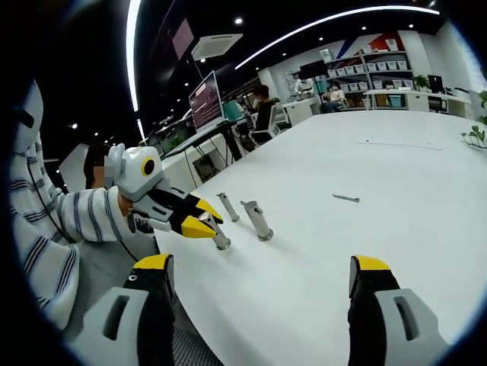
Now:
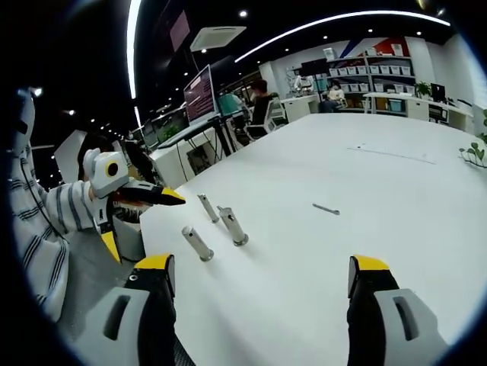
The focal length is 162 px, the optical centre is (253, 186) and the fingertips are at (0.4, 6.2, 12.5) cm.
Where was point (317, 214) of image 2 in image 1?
[337, 203]
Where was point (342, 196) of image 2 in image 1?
[358, 185]
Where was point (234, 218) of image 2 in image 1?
[261, 210]
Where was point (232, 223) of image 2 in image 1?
[258, 216]
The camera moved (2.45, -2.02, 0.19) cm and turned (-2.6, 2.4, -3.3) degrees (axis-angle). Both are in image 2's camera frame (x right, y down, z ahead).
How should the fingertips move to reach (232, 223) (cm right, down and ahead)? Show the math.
Match in image 1: (258, 216)
Lens distortion: small
Without the rotation = (258, 216) rotated by (2.6, -2.4, 3.3) degrees = (250, 208)
Parallax in x = 250 - 232 = 18 px
Pixels from centre = 250 - 253 = -3 px
Depth = (focal length * move right - pixels from centre * move ahead) / parallax = (162 * 2.45 - (-3) * 0.19) / 18 = (396.9 - (-0.57)) / 18 = 397.47 / 18 = 22.1 cm
Right of the camera = (x - centre x) * depth / focal length = (232 - 253) * 22.1 / 162 = -2.9 cm
Down from the camera = (y - centre y) * depth / focal length = (223 - 186) * 22.1 / 162 = 5.0 cm
Offset = (right, down, depth) - fingertips = (-2.9, 5.0, 22.1) - (0.4, 6.2, 12.5) = (-3.3, -1.2, 9.6) cm
Between the fingers? no
